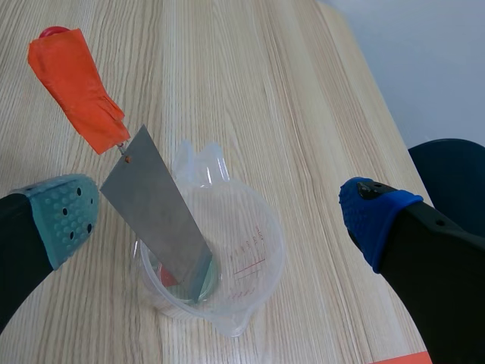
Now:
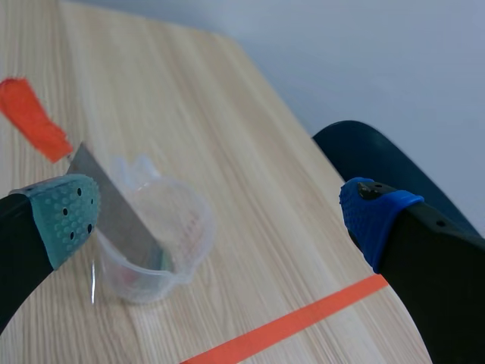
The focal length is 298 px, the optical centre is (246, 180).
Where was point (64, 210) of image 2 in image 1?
on the gripper
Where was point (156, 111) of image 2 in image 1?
[238, 85]
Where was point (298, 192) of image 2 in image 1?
hidden
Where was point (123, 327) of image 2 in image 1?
[149, 339]
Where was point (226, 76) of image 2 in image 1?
[323, 57]
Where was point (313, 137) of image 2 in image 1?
[409, 149]
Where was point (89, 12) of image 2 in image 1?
out of view
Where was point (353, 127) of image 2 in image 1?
[467, 149]
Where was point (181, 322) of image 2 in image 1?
[214, 350]
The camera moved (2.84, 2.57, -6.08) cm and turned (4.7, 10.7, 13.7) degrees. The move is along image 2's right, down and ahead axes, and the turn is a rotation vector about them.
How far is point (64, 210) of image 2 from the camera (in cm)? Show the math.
In image 1: it moves with the camera, so can't triangulate
Depth by eye ≈ 9.2 cm
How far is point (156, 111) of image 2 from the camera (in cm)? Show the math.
In image 1: (238, 85)
Lens distortion: small
Without the rotation = (238, 85) rotated by (-4.7, -10.7, -13.7) degrees = (163, 120)
Disparity in y = 120 - 111 = 9 px, too small to triangulate
Depth by eye ≈ 45.3 cm
